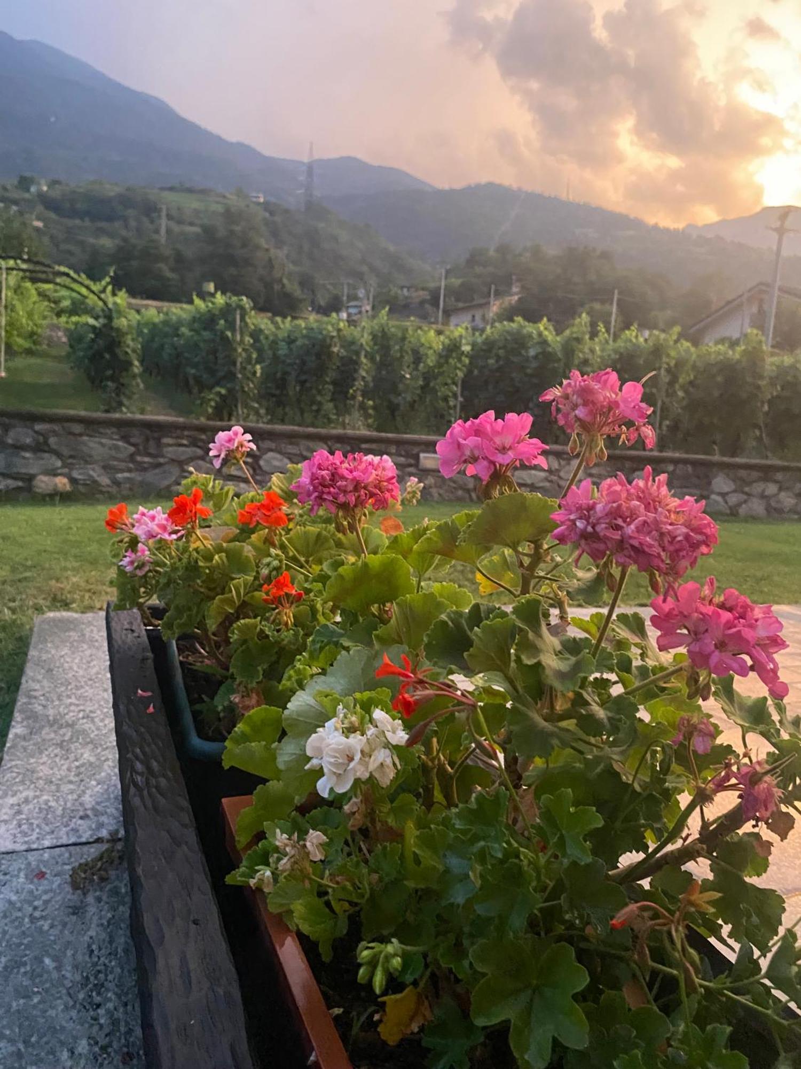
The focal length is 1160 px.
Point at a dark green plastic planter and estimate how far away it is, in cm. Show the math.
Pixel: (186, 713)
Opposite edges: (164, 642), (203, 760)
Size in pixels = √((203 - 164)² + (760 - 642)²) = 124 px
Real size ≈ 12.9 cm
Distance = focal length · real size / size in pixels = 1160 · 12.9 / 124 = 120.7 cm
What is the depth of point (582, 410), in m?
0.88
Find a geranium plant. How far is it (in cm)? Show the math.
Pixel: (250, 571)
Opposite edges: (186, 676), (336, 455)
Size in pixels = √((336 - 186)² + (676 - 455)²) = 267 px
Real size ≈ 29.2 cm
Distance = focal length · real size / size in pixels = 1160 · 29.2 / 267 = 126.9 cm
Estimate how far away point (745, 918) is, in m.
0.80
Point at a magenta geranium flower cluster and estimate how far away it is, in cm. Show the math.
Pixel: (636, 525)
Opposite edges: (555, 512), (715, 540)
Size in pixels = √((715 - 555)² + (540 - 512)²) = 162 px
Real size ≈ 10.9 cm
Distance = focal length · real size / size in pixels = 1160 · 10.9 / 162 = 78.0 cm
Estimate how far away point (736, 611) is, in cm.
75.1
